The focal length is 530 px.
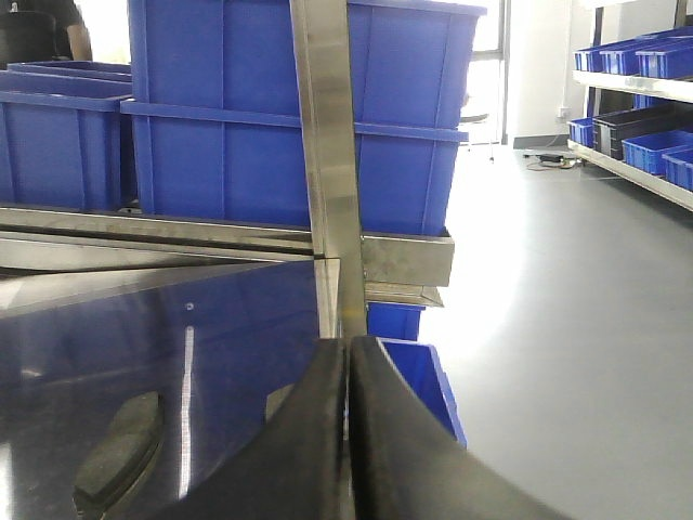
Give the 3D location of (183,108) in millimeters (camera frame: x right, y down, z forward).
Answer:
(-218, -182, 719)

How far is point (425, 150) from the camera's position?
74.9 centimetres

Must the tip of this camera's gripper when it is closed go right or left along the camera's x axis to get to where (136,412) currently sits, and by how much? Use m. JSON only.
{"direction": "left", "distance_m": 0.153}

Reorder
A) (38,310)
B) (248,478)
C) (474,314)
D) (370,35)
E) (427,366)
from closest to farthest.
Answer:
(248,478), (38,310), (370,35), (427,366), (474,314)

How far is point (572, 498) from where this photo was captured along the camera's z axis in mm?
1371

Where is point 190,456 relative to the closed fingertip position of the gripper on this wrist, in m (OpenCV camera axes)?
(-0.105, 0.113, 0.243)

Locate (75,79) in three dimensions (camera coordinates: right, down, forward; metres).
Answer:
(-0.442, -0.270, 0.880)

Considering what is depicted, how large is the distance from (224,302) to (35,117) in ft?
1.315

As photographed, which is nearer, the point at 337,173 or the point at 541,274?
the point at 337,173

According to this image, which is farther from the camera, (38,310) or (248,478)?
(38,310)

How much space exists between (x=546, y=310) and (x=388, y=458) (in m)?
2.368

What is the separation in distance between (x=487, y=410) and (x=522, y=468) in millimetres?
246

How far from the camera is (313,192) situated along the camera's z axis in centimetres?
67.5

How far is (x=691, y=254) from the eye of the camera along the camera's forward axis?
2.740 metres

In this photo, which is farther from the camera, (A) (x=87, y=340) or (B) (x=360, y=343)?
(A) (x=87, y=340)

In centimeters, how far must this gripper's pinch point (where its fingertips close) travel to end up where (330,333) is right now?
39.8

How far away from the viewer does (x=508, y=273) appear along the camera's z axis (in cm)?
264.0

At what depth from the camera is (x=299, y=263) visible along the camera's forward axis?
26.92 inches

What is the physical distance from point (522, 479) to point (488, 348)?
63.9cm

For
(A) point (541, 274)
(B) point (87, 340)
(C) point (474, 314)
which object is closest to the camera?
(B) point (87, 340)

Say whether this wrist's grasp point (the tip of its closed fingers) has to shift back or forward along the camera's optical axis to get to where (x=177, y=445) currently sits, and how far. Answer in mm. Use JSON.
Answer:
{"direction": "forward", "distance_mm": 253}

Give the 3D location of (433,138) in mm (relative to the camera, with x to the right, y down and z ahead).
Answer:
(119, -145, 732)

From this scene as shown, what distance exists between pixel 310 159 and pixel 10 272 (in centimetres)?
44.3

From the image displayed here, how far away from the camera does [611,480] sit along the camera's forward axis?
4.651 feet

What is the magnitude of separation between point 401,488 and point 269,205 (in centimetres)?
72.5

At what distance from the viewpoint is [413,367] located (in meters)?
1.315

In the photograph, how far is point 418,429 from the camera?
80mm
